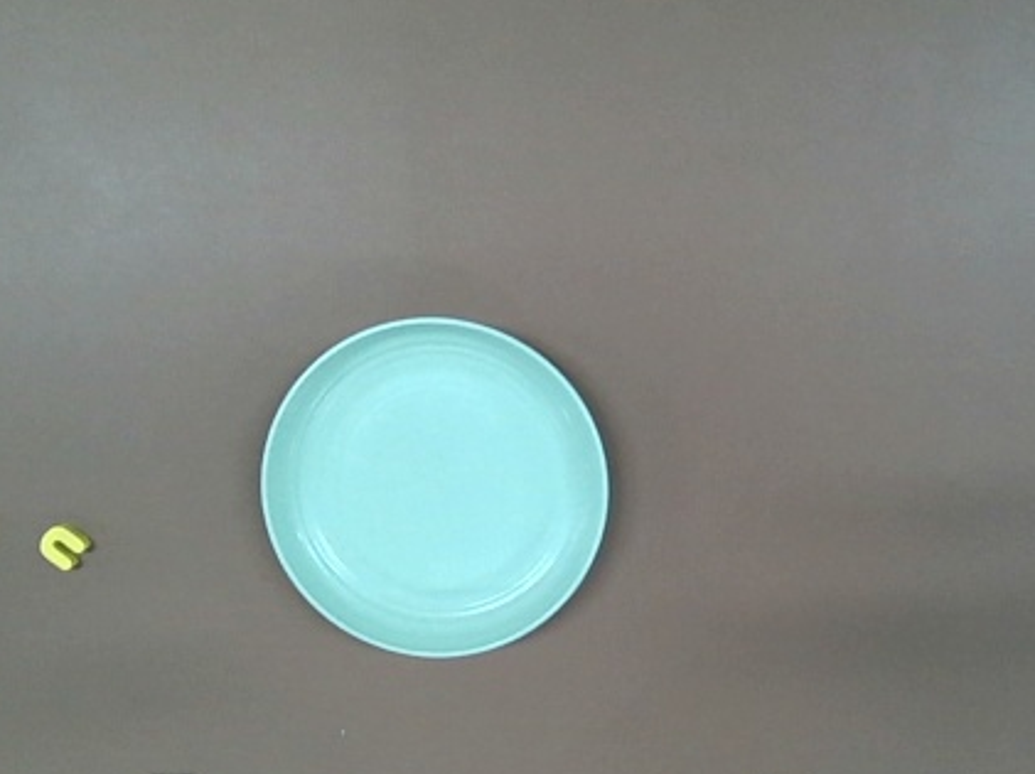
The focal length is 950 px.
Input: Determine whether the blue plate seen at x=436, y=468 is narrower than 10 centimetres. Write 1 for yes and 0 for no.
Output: 0
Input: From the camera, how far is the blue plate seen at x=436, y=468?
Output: about 56.4 centimetres
